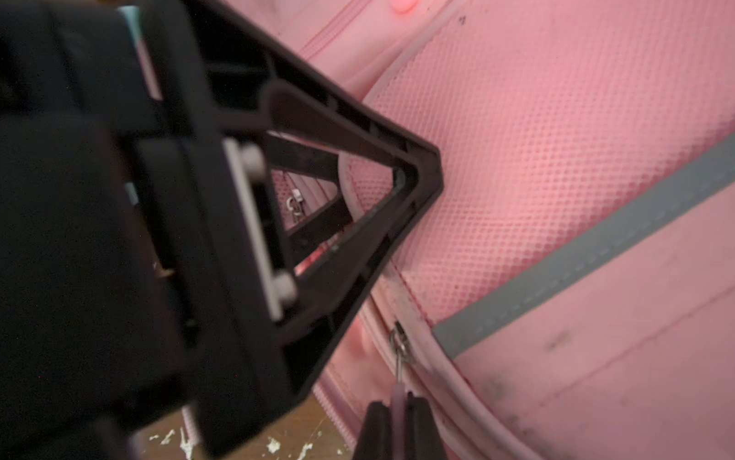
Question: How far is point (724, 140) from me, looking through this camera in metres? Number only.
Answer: 0.083

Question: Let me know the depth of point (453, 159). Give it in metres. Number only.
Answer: 0.121

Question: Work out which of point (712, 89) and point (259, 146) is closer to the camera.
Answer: point (259, 146)

